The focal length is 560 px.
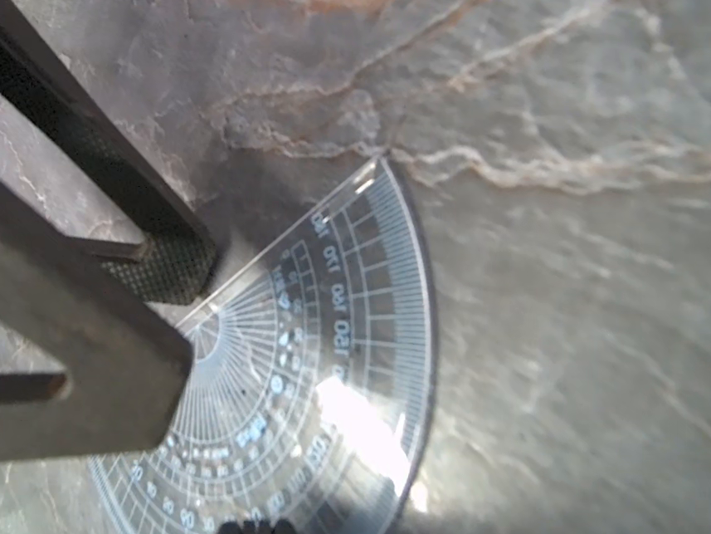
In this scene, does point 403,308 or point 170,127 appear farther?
point 170,127

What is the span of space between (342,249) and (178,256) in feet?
0.112

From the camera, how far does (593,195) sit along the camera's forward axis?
82mm

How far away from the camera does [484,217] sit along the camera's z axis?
0.295 ft

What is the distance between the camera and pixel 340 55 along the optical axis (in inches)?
4.21

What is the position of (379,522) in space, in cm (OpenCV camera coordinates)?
(0.3, 3.8, 9.5)

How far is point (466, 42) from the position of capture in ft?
0.307

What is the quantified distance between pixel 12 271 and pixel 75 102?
0.170 feet

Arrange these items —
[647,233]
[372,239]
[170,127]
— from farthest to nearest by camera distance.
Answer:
1. [170,127]
2. [372,239]
3. [647,233]

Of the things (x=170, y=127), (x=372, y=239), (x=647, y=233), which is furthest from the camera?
(x=170, y=127)

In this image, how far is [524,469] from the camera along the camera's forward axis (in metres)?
0.084

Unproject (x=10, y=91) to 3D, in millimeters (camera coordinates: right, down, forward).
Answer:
(-68, -32, 98)

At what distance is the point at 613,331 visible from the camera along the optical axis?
8.0cm

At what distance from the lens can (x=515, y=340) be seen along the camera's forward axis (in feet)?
0.282

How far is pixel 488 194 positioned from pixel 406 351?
0.086ft

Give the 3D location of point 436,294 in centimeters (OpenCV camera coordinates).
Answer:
(1.2, 0.4, 9.3)

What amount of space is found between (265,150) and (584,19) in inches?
2.36

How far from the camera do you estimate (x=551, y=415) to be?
3.26 inches

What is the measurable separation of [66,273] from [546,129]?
0.225 feet

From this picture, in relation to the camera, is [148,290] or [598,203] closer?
[598,203]

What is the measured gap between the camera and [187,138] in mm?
130

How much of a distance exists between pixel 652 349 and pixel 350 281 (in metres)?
0.044

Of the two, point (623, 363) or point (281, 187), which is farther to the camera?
point (281, 187)
